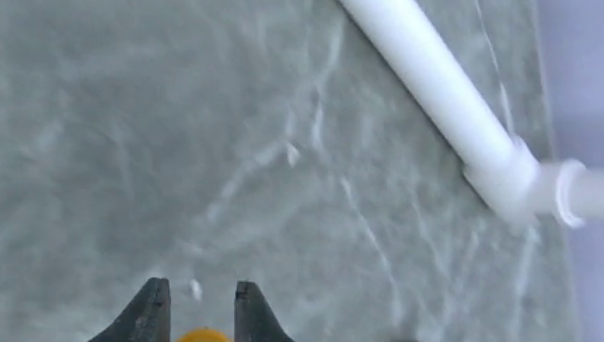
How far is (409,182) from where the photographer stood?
321 millimetres

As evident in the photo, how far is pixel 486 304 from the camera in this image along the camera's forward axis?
0.365m

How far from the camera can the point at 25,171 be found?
200 mm

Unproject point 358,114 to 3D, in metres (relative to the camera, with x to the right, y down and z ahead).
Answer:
(0.025, -0.027, 0.298)

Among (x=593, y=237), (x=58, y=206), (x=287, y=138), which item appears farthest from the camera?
(x=593, y=237)

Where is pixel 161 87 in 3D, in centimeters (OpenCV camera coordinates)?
(-5.5, -3.2, 23.3)

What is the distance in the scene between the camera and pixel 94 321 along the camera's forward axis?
21.6 cm

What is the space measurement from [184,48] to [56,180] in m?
0.072

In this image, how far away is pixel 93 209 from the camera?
215 millimetres

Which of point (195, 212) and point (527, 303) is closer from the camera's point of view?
point (195, 212)

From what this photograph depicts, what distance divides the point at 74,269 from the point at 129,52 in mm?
83

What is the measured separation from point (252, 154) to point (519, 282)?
8.32 inches

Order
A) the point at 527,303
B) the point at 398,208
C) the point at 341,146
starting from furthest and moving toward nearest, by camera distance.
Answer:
1. the point at 527,303
2. the point at 398,208
3. the point at 341,146

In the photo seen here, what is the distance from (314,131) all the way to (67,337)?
0.139 meters

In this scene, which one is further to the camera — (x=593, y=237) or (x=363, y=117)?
(x=593, y=237)

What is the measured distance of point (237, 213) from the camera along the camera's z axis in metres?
0.255

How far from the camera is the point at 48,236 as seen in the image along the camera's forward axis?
205mm

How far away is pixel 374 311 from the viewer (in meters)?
0.307

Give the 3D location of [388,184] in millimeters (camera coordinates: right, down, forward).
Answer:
(42, 7, 312)

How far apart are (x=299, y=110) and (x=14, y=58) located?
0.404ft

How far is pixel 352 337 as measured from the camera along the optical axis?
29.8cm

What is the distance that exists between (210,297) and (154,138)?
70 millimetres

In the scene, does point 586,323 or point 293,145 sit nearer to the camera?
point 293,145
